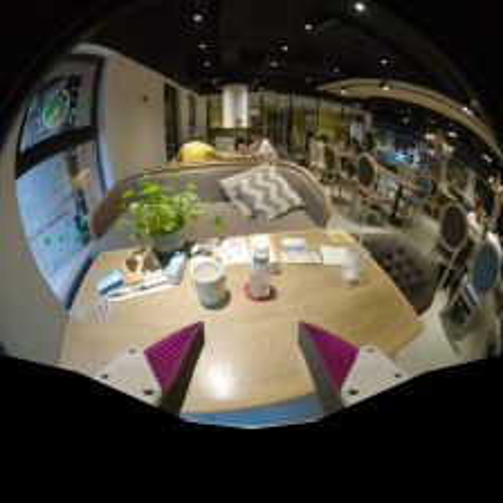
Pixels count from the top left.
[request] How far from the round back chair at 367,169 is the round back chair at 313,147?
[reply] 1840 mm.
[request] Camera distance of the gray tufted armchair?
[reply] 845 mm.
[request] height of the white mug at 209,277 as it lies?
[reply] 97 mm.
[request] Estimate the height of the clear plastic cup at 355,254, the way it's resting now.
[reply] 105 mm.
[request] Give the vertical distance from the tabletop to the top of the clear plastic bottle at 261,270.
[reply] 162 mm.
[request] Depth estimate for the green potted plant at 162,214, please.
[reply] 564 mm.
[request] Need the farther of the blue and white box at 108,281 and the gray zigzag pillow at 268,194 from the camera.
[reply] The gray zigzag pillow.
